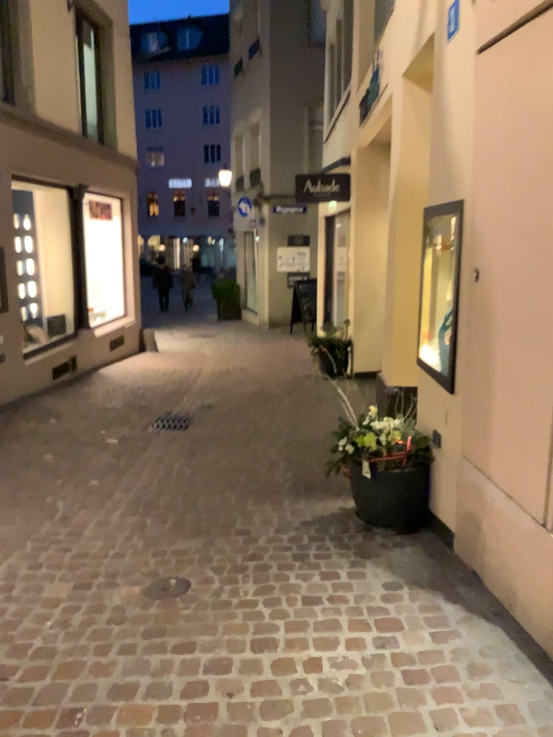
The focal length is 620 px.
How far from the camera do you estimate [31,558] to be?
302 cm

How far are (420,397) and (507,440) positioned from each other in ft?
3.96

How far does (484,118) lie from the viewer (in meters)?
2.48

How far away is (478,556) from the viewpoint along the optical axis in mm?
2672

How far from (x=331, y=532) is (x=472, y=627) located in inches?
42.3

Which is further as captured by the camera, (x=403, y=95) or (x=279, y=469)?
(x=279, y=469)

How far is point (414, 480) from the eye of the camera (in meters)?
3.23

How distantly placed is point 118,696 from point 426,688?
99 centimetres

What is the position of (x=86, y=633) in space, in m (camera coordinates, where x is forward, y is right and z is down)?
(2.38, -0.73, 1.05)

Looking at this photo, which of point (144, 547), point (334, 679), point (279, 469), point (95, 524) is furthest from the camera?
point (279, 469)

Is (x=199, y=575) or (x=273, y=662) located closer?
(x=273, y=662)

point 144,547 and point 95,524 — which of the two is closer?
point 144,547

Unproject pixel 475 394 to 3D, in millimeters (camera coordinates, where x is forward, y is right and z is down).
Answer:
(2693, 872, 148)

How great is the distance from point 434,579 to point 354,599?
41 centimetres

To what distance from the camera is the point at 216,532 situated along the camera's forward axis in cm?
330

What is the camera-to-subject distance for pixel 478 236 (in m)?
2.60

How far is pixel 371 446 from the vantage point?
3.19m

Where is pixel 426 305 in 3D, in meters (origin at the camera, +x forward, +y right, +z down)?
(3.58, 0.87, -0.32)

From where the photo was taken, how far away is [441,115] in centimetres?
321

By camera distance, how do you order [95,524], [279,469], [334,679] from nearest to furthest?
1. [334,679]
2. [95,524]
3. [279,469]

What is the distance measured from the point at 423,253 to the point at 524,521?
173 cm

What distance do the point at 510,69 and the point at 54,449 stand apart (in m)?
4.09

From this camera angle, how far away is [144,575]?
2828 mm
